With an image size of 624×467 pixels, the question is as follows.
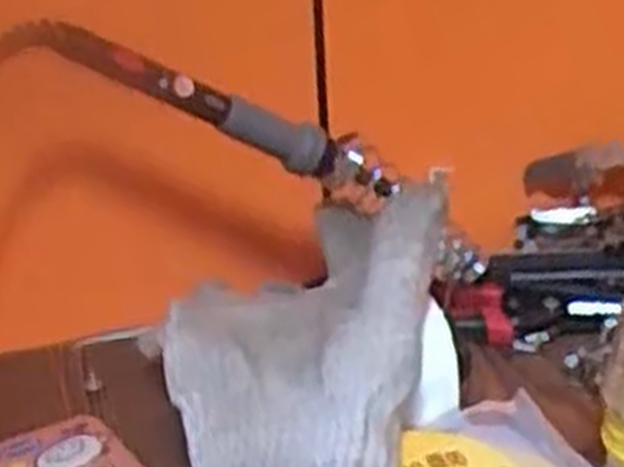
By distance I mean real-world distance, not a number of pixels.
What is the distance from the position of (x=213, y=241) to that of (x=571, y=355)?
0.673 feet

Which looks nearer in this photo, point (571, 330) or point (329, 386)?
point (329, 386)

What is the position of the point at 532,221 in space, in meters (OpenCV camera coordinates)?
(0.111, -0.006, 0.632)

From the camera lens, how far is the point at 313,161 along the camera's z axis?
52.8 centimetres

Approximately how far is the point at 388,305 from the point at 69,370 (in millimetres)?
201

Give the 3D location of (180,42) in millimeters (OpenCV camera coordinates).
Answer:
(-50, -73, 475)

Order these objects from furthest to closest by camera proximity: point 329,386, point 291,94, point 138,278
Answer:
point 138,278, point 291,94, point 329,386

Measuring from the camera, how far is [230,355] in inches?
18.25

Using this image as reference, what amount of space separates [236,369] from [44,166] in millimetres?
166

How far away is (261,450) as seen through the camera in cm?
41.2

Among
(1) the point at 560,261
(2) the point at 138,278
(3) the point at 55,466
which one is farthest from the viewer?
(2) the point at 138,278

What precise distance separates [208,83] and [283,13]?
0.09 meters

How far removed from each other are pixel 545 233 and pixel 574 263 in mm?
30

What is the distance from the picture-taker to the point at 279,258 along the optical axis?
0.68 m

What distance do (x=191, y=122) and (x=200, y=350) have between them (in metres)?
0.13

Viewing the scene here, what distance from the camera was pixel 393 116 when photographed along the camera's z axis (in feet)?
2.11

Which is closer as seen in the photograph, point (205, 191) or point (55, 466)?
point (55, 466)

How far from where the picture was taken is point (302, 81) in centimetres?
53.2

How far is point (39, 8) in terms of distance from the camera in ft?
1.47

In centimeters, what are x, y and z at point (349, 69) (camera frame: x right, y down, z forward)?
(1.7, -7.5, 57.3)

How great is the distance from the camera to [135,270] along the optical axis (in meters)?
0.67

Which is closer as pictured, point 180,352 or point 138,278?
point 180,352

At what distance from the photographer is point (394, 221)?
0.47 metres
